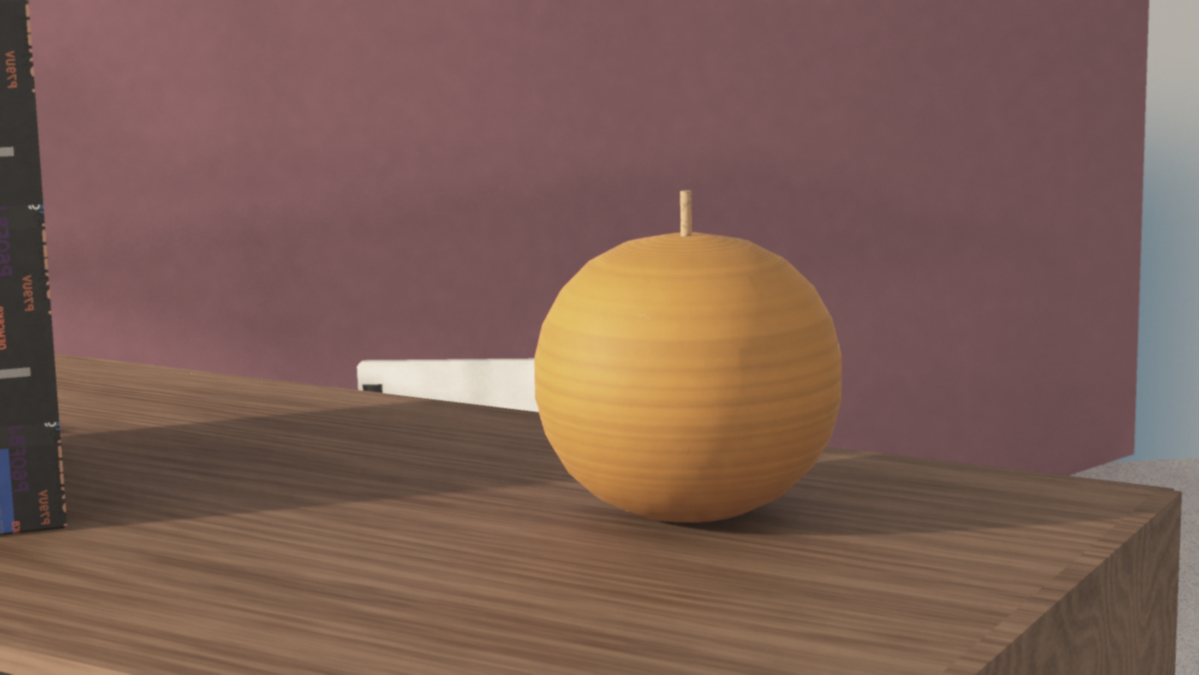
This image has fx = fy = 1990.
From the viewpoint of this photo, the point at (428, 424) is 55.7 cm away.
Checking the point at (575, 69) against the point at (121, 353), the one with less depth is the point at (121, 353).
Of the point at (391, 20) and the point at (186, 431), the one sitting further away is the point at (391, 20).
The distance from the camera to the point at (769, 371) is 42.7 cm.
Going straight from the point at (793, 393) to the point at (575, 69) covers 355.2 cm.
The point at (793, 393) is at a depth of 43.1 cm.
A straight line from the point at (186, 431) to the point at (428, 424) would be 6.8 cm long.
